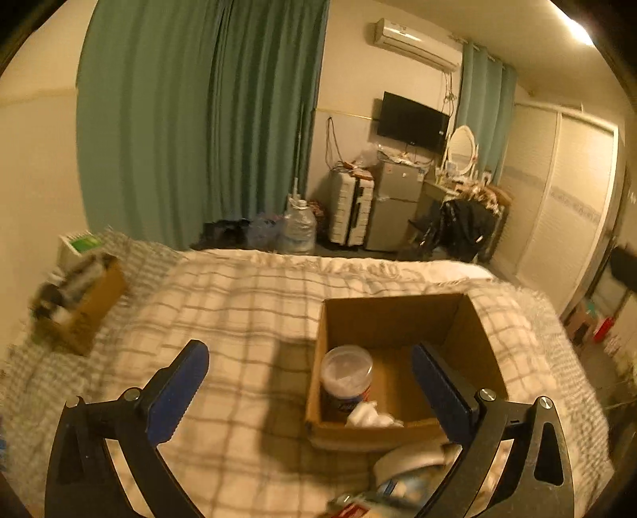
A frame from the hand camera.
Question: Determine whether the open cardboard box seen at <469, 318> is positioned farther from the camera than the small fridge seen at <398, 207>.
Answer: No.

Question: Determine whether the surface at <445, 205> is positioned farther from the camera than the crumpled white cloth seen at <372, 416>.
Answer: Yes.

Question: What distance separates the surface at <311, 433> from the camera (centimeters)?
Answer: 20.9 centimeters.

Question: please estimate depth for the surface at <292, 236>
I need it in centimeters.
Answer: 171.2 centimeters.

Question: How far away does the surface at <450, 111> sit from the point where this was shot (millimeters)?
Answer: 1786 millimeters.

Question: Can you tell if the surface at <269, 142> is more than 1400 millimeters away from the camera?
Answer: Yes.

